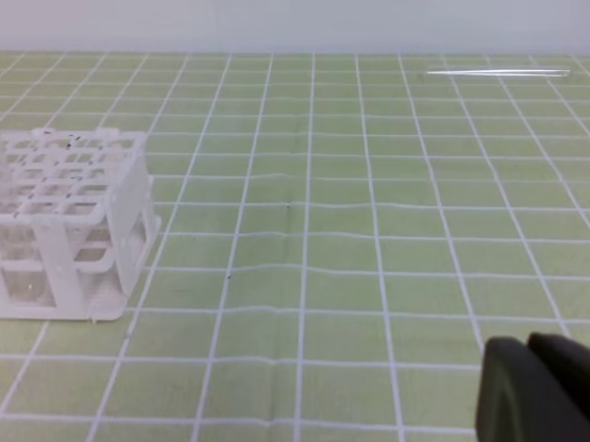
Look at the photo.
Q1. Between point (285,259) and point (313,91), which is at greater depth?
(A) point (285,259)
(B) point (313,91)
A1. B

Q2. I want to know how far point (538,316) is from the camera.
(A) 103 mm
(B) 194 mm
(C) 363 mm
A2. C

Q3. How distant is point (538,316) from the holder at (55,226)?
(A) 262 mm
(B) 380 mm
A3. A

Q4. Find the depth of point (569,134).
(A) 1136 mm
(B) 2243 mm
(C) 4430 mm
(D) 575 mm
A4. D

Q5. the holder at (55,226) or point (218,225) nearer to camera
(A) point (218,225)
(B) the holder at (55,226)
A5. B

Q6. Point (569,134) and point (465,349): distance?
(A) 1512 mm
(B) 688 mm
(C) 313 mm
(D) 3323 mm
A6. C

